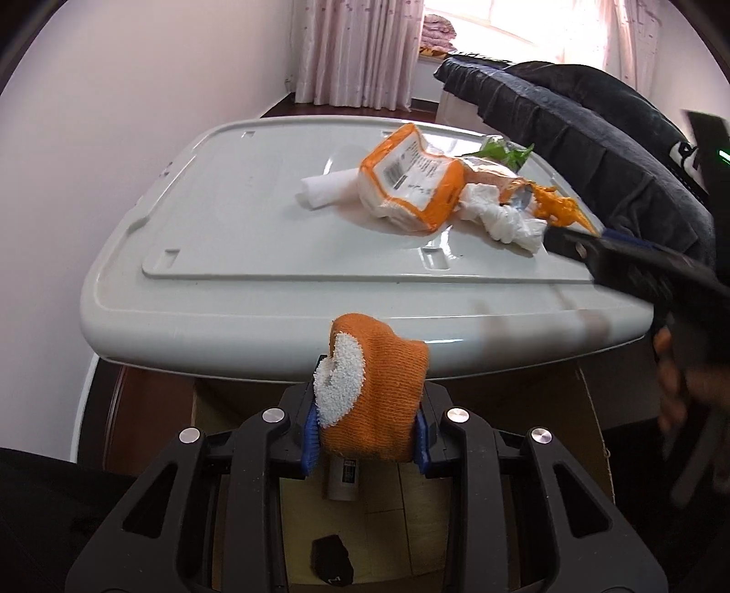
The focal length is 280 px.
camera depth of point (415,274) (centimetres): 20.2
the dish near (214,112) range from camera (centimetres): no dish in this image
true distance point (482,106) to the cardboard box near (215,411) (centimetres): 97.5
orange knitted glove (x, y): (377,392)
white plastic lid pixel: (256,201)
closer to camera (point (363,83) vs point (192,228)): point (192,228)
